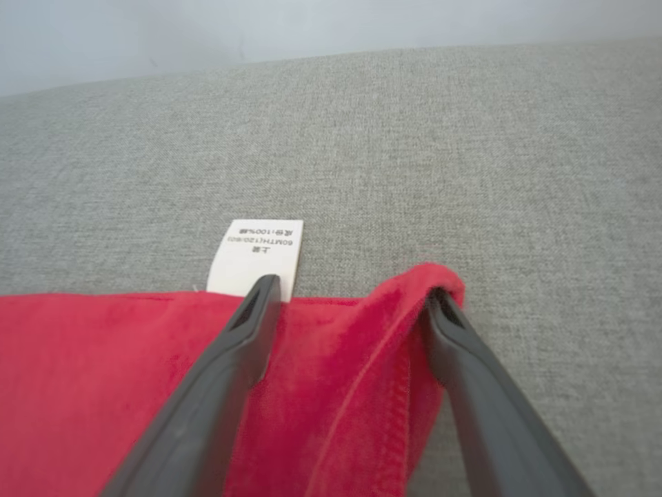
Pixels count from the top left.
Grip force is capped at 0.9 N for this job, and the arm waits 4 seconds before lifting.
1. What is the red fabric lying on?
The red fabric is lying on a grey, woven-looking surface.
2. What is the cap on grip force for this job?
The grip force is capped at 0.9 N.
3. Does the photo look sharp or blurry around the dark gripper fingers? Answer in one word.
Blurry
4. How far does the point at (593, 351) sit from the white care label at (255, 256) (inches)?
4.3 inches
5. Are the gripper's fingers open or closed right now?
The gripper's fingers are open, with a gap between them.
